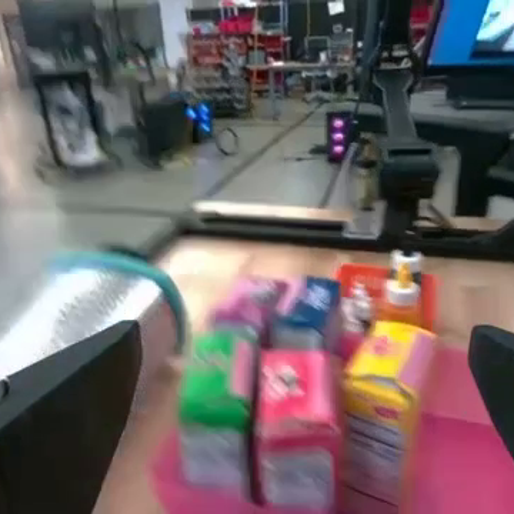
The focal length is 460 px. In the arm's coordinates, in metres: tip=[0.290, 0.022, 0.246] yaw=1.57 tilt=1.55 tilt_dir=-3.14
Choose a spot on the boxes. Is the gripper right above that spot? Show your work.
Boxes: at (290, 407)
Going straight down, the gripper lands: below the picture
Gap right in the picture ≈ 0.000 m
Gap up in the picture ≈ 0.110 m
Picture right, in the arm's axes = (cos(yaw), sin(yaw)) = (cos(1.57), sin(1.57)) = (0.001, 1.000)
Picture up, in the arm's axes = (-sin(yaw), cos(yaw)) = (-1.000, 0.001)
Move = gap right × picture right + gap up × picture up = 0.000 × (0.001, 1.000) + 0.110 × (-1.000, 0.001) = (-0.110, 0.000) m
Goal = tip + move = (0.290, 0.022) + (-0.110, 0.000) = (0.180, 0.022) m
Distance to move = √((-0.110)² + 0.000²) = 0.110 m
Lined up (within 0.02 m)? 0.110 ≥ 0.02, so no
